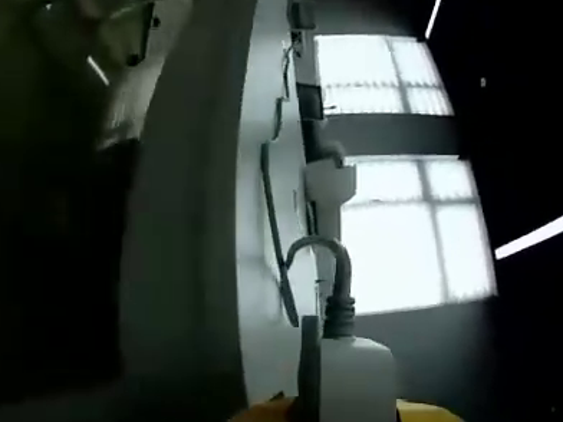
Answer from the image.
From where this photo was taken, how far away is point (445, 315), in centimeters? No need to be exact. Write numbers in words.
two hundred forty-five centimetres
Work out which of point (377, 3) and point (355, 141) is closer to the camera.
point (355, 141)
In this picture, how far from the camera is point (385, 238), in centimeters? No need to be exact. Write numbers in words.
two hundred eighty-one centimetres
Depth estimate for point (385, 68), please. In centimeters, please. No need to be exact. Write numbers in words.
three hundred seventy-three centimetres
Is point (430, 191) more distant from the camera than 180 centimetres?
yes
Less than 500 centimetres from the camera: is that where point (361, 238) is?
yes
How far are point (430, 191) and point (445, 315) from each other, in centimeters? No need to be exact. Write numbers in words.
one hundred thirty-one centimetres
